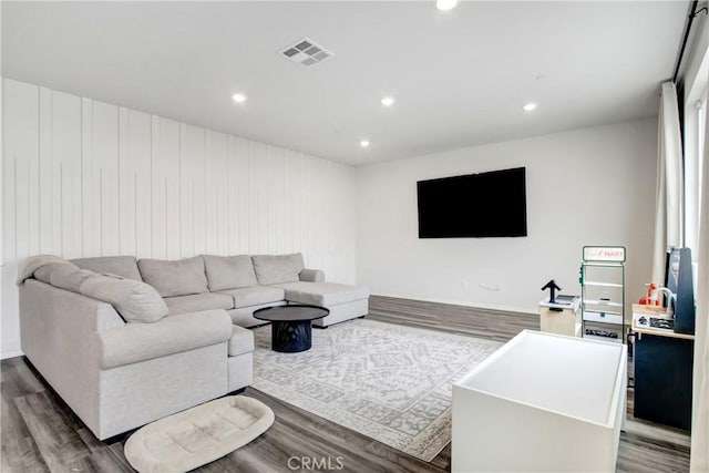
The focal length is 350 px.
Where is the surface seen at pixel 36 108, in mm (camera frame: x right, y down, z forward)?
(-3262, -1316, 3549)

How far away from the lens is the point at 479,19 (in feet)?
8.09

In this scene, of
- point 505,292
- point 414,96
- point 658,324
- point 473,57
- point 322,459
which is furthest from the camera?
point 505,292

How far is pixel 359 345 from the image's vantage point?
375 centimetres

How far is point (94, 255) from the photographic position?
3.92 m

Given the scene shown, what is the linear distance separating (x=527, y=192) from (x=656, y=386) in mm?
3735

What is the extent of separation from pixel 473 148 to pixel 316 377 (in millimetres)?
4670

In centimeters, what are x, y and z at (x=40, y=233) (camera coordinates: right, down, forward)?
(-323, -3, 356)

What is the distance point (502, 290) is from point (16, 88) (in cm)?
660

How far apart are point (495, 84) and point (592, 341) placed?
8.37ft

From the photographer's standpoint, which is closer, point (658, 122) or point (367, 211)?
point (658, 122)

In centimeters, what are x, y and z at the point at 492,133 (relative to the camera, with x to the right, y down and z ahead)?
(206, -154, 517)

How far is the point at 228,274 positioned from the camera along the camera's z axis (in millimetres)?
4758

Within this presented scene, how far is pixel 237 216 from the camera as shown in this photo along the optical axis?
5367 millimetres

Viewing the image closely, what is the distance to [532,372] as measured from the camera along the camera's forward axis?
194cm

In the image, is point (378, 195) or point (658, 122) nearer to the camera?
point (658, 122)

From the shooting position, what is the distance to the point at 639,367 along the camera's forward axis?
86.4 inches

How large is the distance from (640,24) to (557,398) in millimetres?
2721

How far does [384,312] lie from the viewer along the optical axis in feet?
17.8

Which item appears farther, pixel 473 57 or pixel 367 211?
pixel 367 211

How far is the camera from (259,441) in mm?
1970

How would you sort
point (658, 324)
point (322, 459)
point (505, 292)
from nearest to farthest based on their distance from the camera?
point (322, 459) → point (658, 324) → point (505, 292)

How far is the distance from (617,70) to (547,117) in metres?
1.27
